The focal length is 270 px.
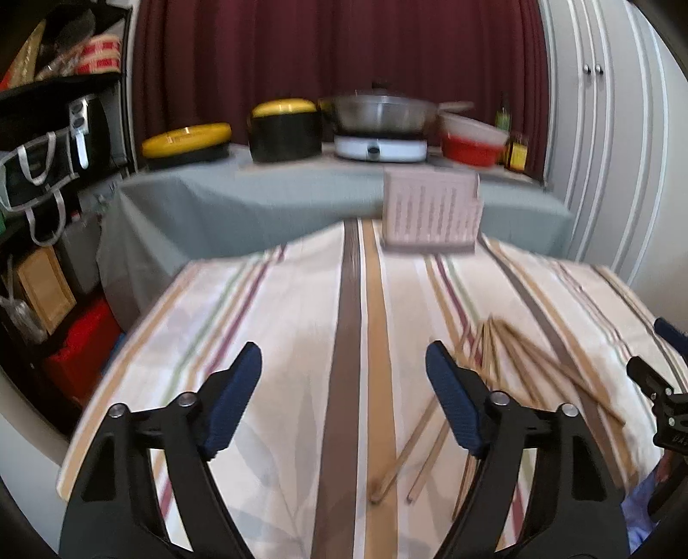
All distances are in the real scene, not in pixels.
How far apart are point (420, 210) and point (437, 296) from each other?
151mm

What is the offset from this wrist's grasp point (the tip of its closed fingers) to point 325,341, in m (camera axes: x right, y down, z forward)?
(-0.022, 0.038, 0.168)

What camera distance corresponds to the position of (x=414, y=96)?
850mm

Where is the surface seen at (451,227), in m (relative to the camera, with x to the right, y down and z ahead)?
(0.190, -0.090, 0.438)

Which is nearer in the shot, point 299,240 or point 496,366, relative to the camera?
point 496,366

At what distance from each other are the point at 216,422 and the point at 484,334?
32.0 centimetres

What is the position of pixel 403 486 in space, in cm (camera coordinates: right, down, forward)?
(4.7, 16.7, 15.9)

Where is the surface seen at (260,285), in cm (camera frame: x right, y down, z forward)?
(-12.8, 1.1, 39.0)

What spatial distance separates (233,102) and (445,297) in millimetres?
1039

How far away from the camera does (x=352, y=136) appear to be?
576 mm

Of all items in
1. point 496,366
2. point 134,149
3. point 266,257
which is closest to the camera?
point 496,366

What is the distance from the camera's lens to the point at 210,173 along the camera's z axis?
0.58 metres

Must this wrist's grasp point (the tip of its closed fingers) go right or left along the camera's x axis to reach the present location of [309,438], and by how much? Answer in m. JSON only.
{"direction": "left", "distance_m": 0.030}

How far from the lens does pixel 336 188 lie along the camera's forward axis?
571mm

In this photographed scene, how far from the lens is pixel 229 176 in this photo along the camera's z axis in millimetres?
574

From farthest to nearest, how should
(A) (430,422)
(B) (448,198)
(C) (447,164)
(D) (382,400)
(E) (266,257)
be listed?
(C) (447,164)
(E) (266,257)
(B) (448,198)
(D) (382,400)
(A) (430,422)

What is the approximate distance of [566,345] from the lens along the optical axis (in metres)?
0.27

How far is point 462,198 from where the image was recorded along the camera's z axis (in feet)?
1.34

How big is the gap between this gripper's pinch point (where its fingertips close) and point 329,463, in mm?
128

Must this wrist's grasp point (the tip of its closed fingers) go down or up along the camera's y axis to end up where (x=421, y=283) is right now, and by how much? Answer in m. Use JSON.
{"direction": "up", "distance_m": 0.027}

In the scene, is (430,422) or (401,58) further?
(401,58)

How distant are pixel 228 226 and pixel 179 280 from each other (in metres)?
0.22

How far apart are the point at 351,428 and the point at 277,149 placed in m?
0.64

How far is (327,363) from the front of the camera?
27.1 centimetres

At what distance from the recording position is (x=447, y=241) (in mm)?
455

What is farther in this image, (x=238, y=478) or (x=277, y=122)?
(x=277, y=122)

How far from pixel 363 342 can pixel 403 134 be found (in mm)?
504
